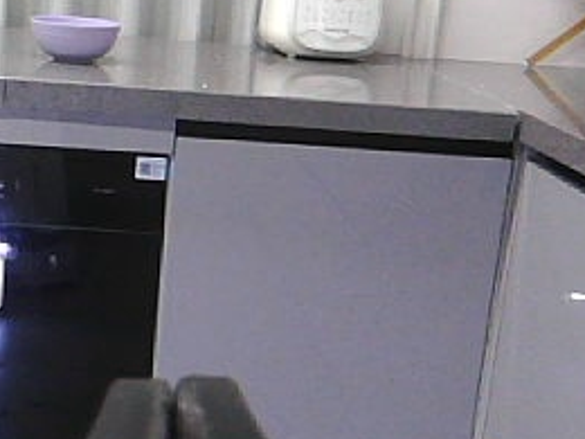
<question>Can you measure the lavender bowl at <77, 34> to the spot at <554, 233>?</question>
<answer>2.3 feet or so.</answer>
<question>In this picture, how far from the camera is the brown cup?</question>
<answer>I don't see a brown cup.</answer>
